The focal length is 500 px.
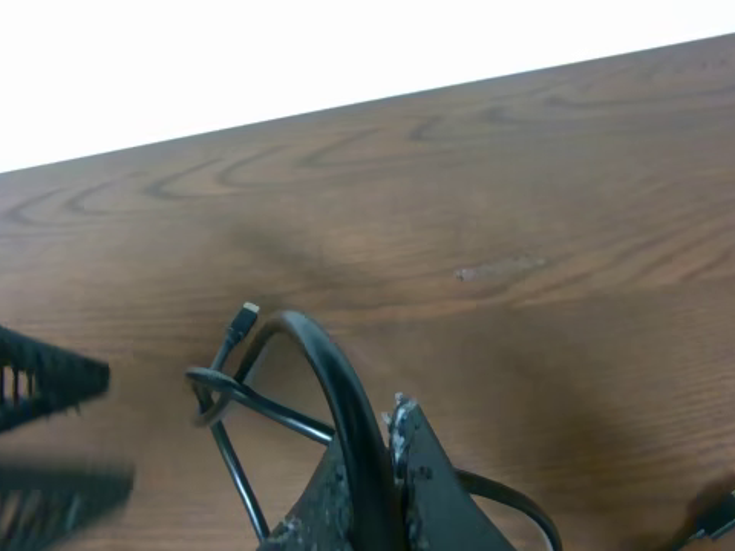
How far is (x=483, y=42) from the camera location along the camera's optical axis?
0.60 metres

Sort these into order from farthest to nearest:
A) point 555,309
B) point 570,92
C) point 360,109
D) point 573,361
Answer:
point 360,109 > point 570,92 > point 555,309 > point 573,361

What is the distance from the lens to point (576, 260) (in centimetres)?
44.0

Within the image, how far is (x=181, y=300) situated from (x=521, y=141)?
401 mm

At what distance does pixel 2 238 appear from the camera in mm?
617

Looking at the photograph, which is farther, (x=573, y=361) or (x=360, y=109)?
(x=360, y=109)

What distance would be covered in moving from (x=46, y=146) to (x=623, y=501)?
2.540 ft

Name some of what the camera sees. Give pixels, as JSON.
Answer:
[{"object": "black cable", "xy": [302, 325]}]

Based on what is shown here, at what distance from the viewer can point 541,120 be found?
1.862ft

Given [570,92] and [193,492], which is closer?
[193,492]

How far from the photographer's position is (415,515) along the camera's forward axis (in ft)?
0.20

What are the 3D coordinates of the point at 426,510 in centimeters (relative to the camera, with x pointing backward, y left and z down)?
(-6.2, -0.7, 2.9)

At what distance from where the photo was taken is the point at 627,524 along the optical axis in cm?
31.2

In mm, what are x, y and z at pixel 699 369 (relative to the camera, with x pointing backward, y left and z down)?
(-362, -246, 70)

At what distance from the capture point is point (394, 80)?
634 mm

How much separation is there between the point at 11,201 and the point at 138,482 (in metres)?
0.48

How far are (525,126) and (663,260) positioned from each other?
225 mm

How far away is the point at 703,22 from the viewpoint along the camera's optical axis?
0.60 meters
